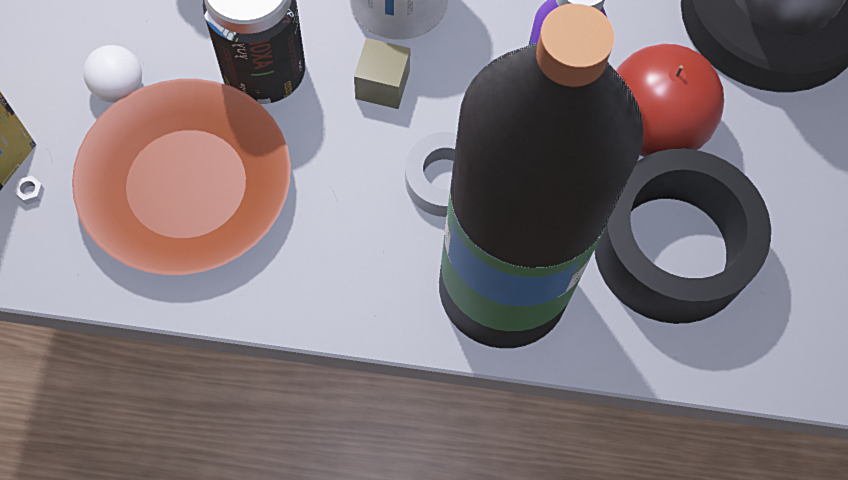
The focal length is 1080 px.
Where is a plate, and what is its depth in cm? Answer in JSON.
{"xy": [181, 176], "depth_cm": 74.7}
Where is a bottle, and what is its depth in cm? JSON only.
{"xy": [535, 179], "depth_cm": 48.6}
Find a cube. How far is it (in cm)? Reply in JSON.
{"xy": [382, 73], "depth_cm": 74.9}
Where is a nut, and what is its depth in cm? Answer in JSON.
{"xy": [24, 185], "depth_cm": 74.1}
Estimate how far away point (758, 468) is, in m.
1.30
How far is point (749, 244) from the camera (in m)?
0.69
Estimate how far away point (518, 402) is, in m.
1.32
